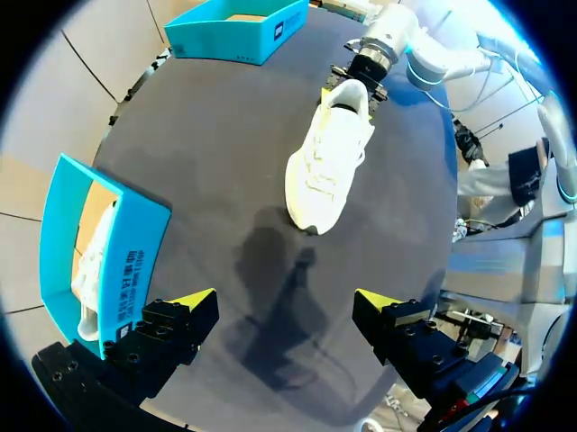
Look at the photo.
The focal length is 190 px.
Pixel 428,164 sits 384 millimetres from the camera.
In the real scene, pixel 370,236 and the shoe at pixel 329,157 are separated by 178 millimetres, point to point.
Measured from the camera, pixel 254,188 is 330 millimetres away.
